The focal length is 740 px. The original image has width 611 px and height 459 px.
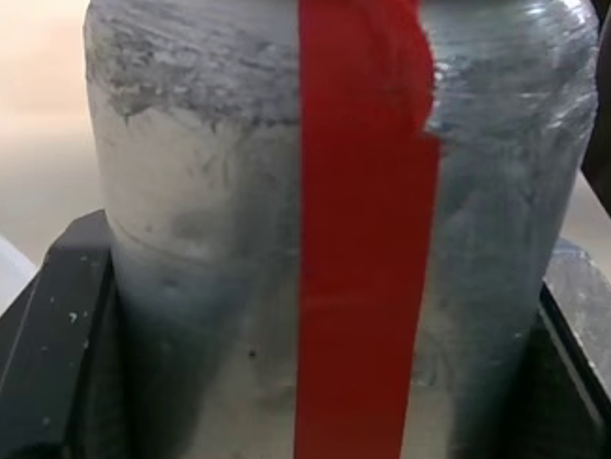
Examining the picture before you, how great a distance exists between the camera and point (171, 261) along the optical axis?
0.063 meters

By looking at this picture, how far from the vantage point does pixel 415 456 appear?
0.235 feet

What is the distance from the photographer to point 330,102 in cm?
5.6

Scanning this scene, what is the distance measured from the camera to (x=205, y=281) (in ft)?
0.205

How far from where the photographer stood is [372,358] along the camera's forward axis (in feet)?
0.211

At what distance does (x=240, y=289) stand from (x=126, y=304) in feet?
0.050

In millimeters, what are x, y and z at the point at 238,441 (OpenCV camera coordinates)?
(-6, 20, 70)

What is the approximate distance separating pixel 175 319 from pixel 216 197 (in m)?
0.013

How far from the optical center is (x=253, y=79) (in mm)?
56

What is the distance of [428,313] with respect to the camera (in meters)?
0.063

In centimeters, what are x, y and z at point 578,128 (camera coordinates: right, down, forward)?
(2.3, -0.9, 6.5)

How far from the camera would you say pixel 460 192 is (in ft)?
0.194

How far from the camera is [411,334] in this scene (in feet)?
0.209

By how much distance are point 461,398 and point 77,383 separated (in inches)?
1.34

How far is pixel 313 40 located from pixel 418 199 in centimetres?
1.5

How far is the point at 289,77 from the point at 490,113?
1.6cm

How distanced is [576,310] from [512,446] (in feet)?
0.052

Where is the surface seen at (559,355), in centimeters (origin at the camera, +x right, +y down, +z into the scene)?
(2.2, 1.1, 6.8)
